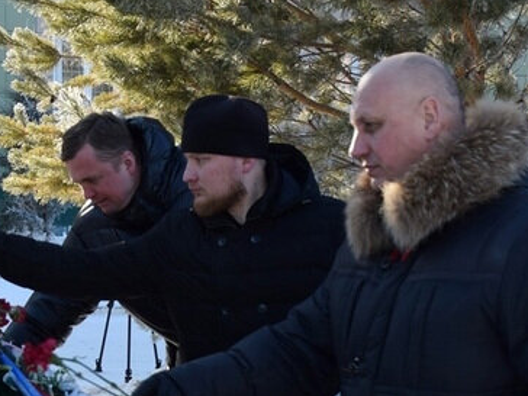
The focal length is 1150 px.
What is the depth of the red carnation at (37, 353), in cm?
301.4
